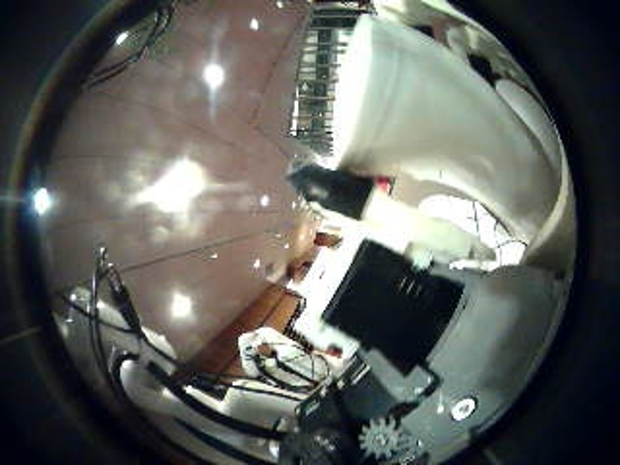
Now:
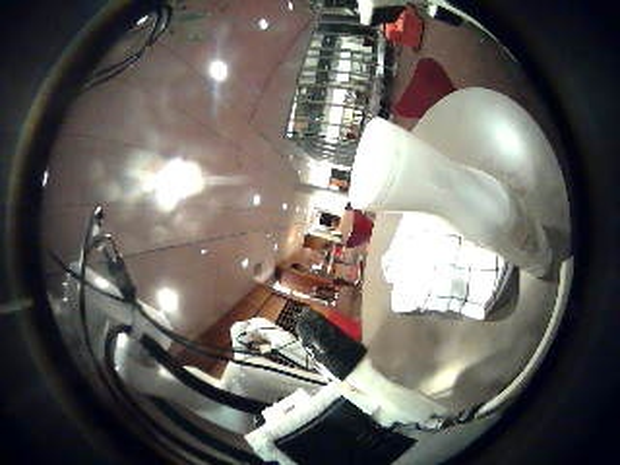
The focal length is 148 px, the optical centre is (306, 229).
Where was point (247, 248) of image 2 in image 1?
[257, 250]
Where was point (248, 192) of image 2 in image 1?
[255, 193]
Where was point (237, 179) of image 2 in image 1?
[241, 181]
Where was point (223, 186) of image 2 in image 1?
[228, 189]
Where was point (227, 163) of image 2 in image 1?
[230, 166]
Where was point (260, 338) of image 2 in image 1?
[267, 351]
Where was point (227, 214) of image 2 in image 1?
[235, 217]
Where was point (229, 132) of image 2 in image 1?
[231, 135]
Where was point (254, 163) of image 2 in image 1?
[259, 164]
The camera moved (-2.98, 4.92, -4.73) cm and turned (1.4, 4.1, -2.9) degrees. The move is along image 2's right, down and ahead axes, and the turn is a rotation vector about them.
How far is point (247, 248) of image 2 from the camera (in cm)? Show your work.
Same point in image 1: (257, 250)
Lens distortion: small
With the camera's turn undone = (257, 250) rotated by (-1.4, -4.1, 2.9) degrees = (244, 251)
Shift in x = 244 − 247 = -3 px, too small to triangulate
Depth ≈ 376.0 cm
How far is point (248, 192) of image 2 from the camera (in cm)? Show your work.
Same point in image 1: (255, 193)
Lens distortion: small
With the camera's turn undone = (255, 193) rotated by (-1.4, -4.1, 2.9) degrees = (245, 193)
Shift in x = 245 − 248 = -3 px, too small to triangulate
Depth ≈ 327.1 cm
